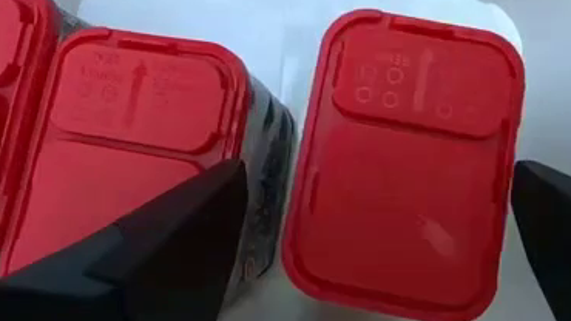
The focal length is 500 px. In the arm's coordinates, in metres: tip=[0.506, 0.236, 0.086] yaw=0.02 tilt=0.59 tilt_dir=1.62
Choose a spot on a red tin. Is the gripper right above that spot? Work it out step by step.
Red tin: pixel (398, 165)
Going straight down, the gripper lands at: (379, 189)
Gap right in the picture: about 0.004 m
Gap up in the picture: about 0.005 m
Picture right, in the arm's axes = (cos(yaw), sin(yaw)) = (cos(0.02), sin(0.02)) = (1.000, 0.020)
Picture up, in the arm's axes = (-sin(yaw), cos(yaw)) = (-0.020, 1.000)
Move = gap right * picture right + gap up * picture up = 0.004 * (1.000, 0.020) + 0.005 * (-0.020, 1.000) = (0.004, 0.005) m
Target = tip + move = (0.506, 0.236) + (0.004, 0.005) = (0.510, 0.241) m
Distance to move = sqrt(0.004^2 + 0.005^2) = 0.006 m
Lined up (within 0.02 m)? 0.006 < 0.02, so yes
